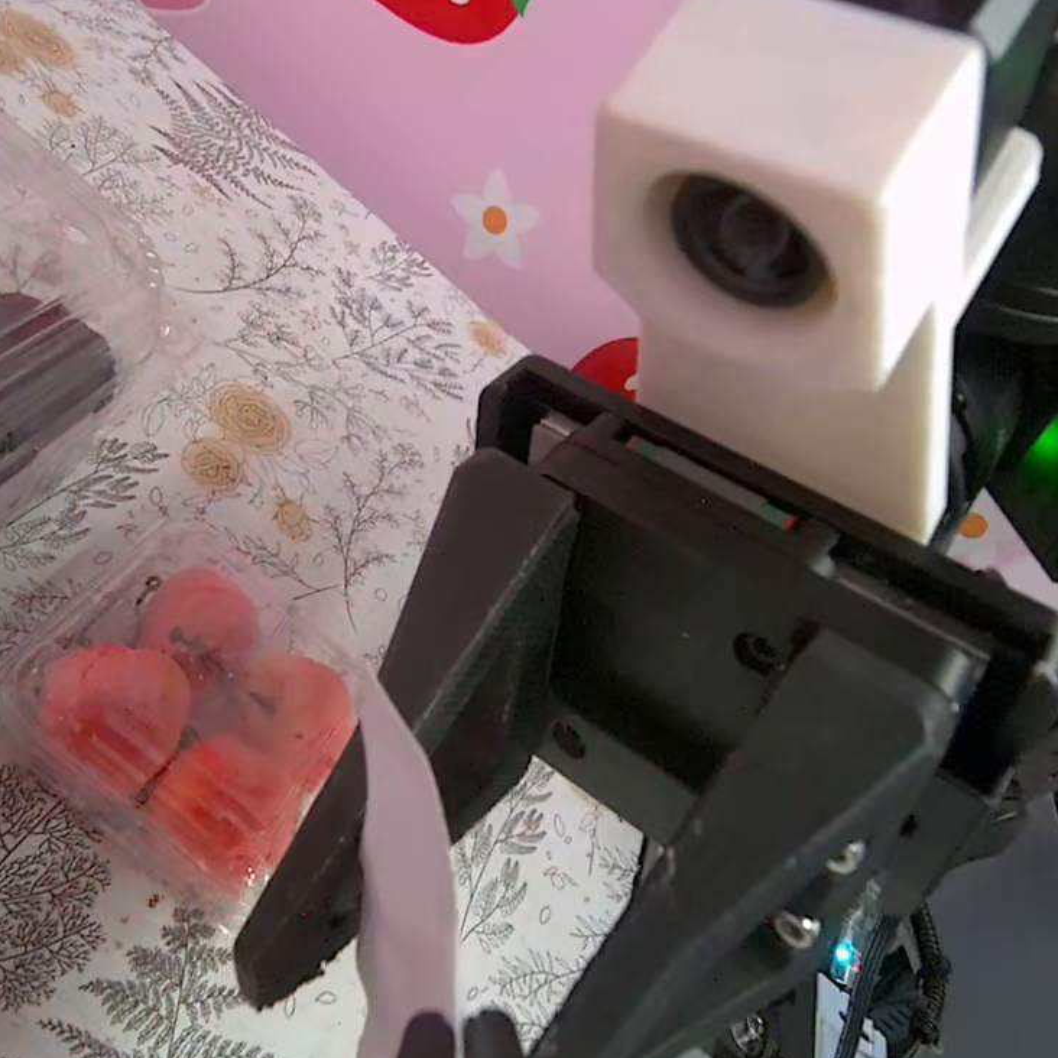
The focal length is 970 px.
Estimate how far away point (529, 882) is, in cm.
35.1
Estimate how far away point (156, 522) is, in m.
0.36
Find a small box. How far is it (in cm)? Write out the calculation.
Location: (181, 706)
Opposite edges: (97, 818), (279, 596)
Apparent span = √((279 − 97)² + (818 − 596)²) = 287 px
True span ≈ 8.2 cm
Distance = focal length × true span ÷ apparent span = 970 × 8.2 ÷ 287 = 27.7 cm
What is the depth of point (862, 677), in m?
0.14
